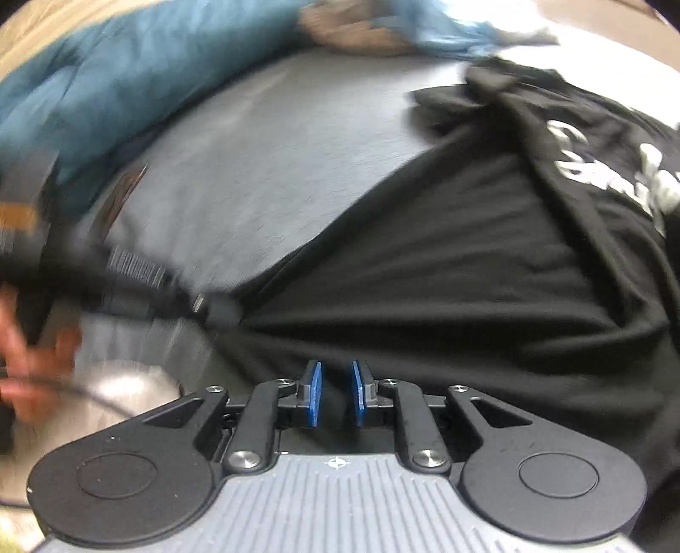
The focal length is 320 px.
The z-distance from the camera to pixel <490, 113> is 25 cm.
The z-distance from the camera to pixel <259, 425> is 7 cm.
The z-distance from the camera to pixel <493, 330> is 17 cm.
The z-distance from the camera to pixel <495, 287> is 18 cm.
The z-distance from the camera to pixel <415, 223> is 22 cm.
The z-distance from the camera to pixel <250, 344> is 20 cm.
